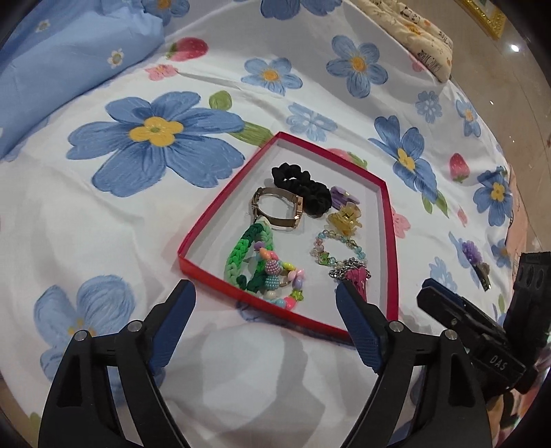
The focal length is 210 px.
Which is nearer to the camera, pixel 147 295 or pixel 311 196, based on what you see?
pixel 147 295

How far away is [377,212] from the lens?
0.313 metres

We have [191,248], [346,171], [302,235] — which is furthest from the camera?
[346,171]

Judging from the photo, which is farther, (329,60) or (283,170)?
(329,60)

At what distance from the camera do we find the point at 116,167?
20.5cm

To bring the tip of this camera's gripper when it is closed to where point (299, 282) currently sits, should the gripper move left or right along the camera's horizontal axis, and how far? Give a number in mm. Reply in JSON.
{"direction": "right", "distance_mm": 32}

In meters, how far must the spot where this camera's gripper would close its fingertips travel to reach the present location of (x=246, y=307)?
0.048

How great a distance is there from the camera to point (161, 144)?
25.4cm

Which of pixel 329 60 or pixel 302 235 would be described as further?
pixel 329 60

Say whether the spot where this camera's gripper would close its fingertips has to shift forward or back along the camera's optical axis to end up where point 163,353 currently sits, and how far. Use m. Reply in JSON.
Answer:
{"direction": "back", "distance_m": 0.061}

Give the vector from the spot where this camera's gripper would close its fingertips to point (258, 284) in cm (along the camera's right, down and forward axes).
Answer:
(-0.6, 1.5, 4.7)

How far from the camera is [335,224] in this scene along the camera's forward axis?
0.263 metres

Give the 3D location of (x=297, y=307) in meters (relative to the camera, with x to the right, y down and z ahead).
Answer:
(0.029, 0.074, 0.183)

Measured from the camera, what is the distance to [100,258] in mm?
134

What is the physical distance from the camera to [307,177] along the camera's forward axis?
11.20 inches

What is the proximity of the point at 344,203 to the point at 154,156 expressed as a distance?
0.884 ft

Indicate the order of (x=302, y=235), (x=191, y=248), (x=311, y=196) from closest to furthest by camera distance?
(x=191, y=248) < (x=302, y=235) < (x=311, y=196)

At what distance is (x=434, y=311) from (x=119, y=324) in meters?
0.225

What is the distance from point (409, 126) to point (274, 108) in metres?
0.421

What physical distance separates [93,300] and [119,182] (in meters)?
0.144

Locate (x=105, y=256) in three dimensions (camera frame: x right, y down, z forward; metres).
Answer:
(-0.133, 0.024, 0.139)

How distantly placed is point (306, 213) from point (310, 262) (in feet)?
0.232

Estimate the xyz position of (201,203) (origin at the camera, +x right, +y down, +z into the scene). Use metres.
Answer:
(-0.069, -0.025, 0.220)

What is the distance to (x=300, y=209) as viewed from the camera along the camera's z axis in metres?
0.236

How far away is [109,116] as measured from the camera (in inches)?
9.74

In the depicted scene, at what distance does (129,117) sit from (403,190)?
1.801ft

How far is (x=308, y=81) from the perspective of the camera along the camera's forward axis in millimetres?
433
